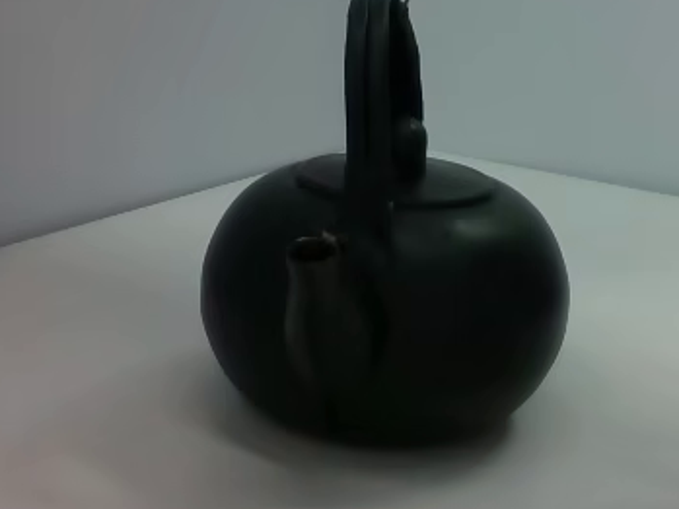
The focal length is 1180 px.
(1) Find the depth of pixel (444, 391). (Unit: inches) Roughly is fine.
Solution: 15 inches.
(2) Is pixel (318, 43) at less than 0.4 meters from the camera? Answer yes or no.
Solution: No.
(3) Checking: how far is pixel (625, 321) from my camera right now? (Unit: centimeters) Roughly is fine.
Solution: 55 centimeters.
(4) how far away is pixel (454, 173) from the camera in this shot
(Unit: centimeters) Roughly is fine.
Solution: 42 centimeters.
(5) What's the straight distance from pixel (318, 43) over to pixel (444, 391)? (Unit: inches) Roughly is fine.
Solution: 18 inches.
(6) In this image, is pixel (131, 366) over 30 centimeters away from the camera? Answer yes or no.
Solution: Yes.
